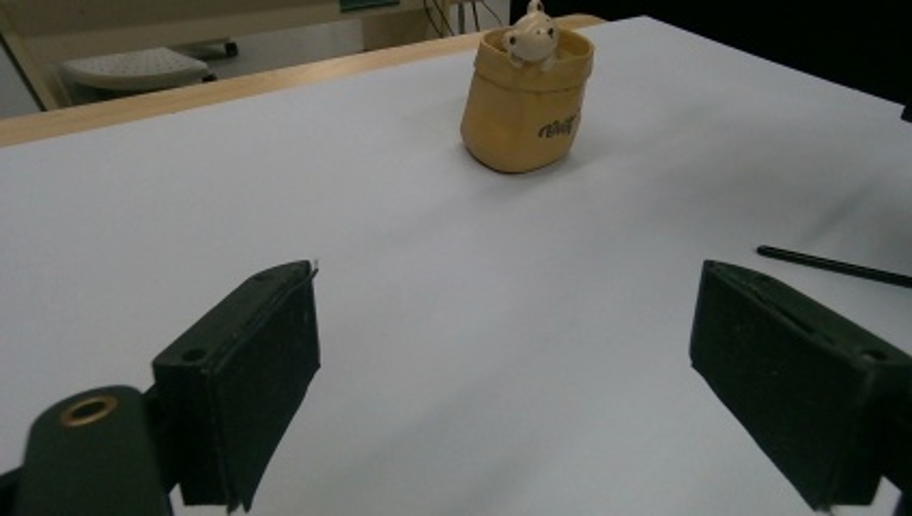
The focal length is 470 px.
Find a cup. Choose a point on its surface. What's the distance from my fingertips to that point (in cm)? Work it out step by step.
Where the fingertips would meet: pixel (496, 287), depth: about 11.4 cm
Cup: pixel (528, 115), depth: about 29.6 cm
Ahead = object depth - fingertip depth = 29.6 - 11.4 = 18.2 cm
Right of the fingertips: about 3.5 cm
Down from the fingertips: about -9.8 cm
Straight-line distance = sqrt(ahead^2 + right^2 + down^2) = sqrt(18.2^2 + 3.5^2 + (-9.8)^2) = 21.0 cm
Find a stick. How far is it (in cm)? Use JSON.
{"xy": [835, 265], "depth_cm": 27.0}
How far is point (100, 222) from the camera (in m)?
0.27
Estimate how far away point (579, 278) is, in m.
0.26
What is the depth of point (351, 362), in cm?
20.7
